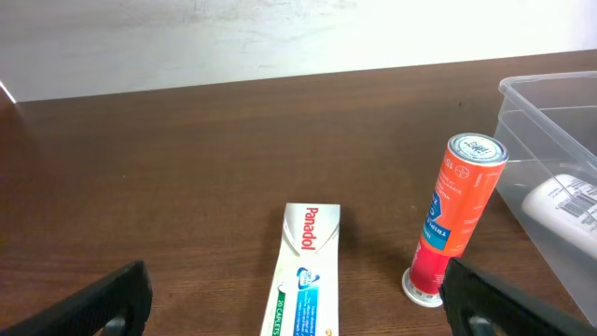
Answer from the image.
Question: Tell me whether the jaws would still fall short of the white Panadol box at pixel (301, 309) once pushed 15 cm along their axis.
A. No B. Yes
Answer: A.

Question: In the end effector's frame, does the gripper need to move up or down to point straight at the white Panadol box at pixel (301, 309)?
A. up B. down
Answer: B.

